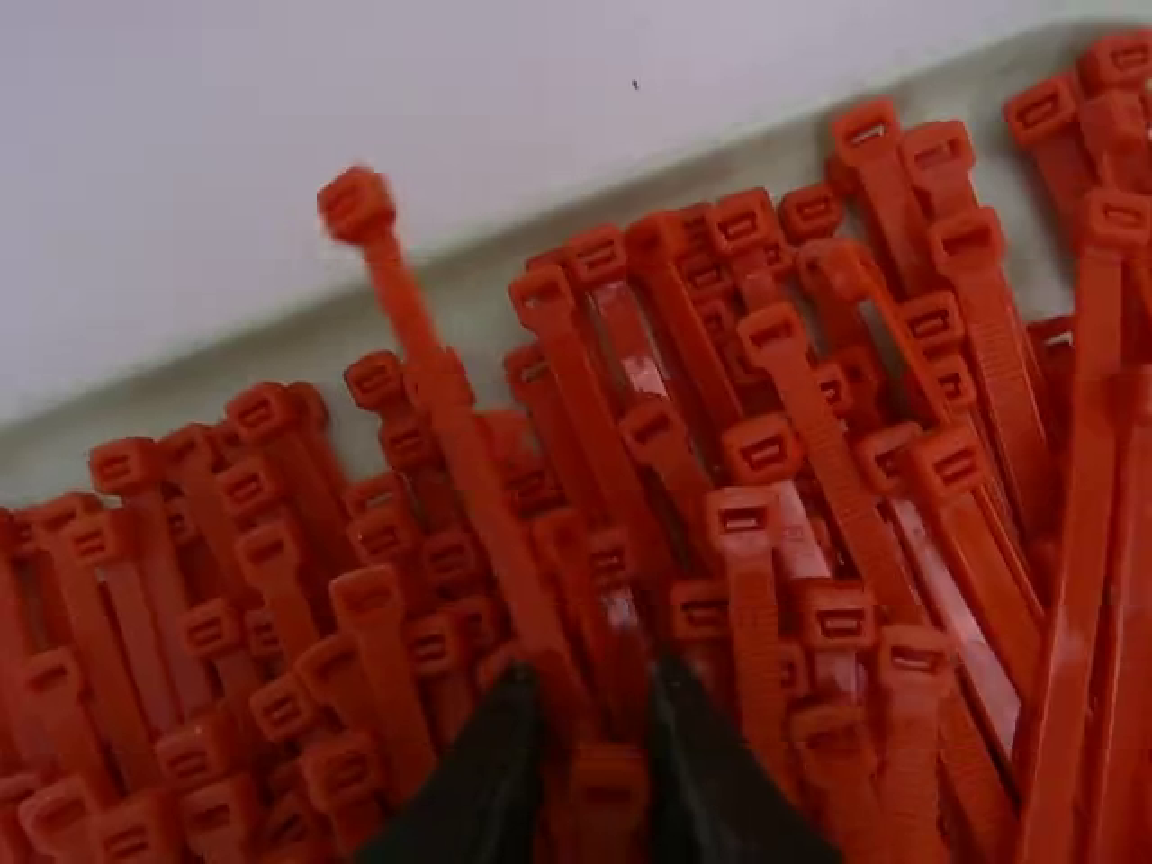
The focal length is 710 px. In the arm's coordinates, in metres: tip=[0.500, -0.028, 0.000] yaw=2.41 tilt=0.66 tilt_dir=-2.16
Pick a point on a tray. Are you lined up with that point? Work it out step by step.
Tray: pixel (310, 346)
Where the gripper would land if lowered vertically: (595, 693)
Offset right in the image ≈ -0.050 m
Offset up in the image ≈ 0.054 m
Image right, in the arm's axes = (cos(yaw), sin(yaw)) = (cos(2.41), sin(2.41)) = (-0.744, 0.668)
Image up, in the arm's axes = (-sin(yaw), cos(yaw)) = (-0.668, -0.744)
Move = offset right × image right + offset up × image up = -0.050 × (-0.744, 0.668) + 0.054 × (-0.668, -0.744) = (0.001, -0.074) m
Target = tip + move = (0.500, -0.028) + (0.001, -0.074) = (0.501, -0.102) m
Length of the move = √(0.001² + (-0.074)²) = 0.074 m
Lined up (within 0.02 m)? 0.074 ≥ 0.02, so no
